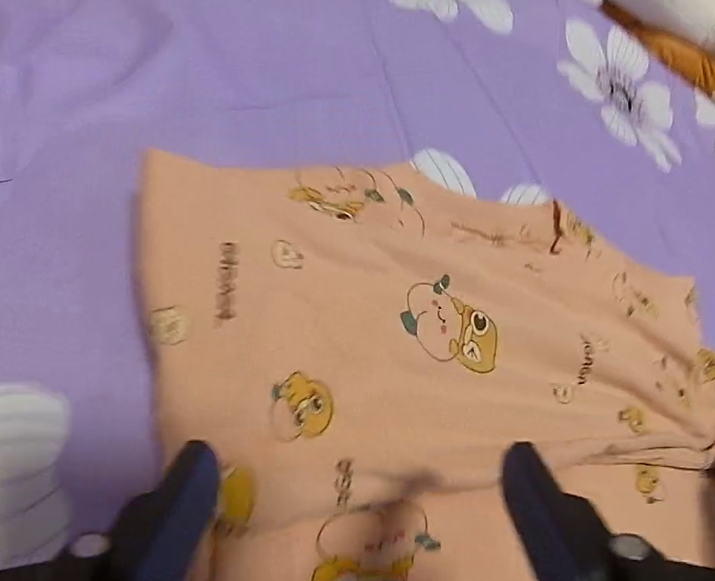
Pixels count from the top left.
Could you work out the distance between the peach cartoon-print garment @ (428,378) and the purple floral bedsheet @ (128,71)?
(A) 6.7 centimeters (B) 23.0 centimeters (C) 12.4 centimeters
(B) 23.0 centimeters

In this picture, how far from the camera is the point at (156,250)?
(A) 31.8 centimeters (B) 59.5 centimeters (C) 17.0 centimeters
(C) 17.0 centimeters

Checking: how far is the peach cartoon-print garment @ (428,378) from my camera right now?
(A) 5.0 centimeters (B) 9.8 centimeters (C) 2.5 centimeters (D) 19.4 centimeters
(D) 19.4 centimeters

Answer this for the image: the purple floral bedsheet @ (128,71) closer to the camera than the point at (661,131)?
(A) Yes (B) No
(A) Yes

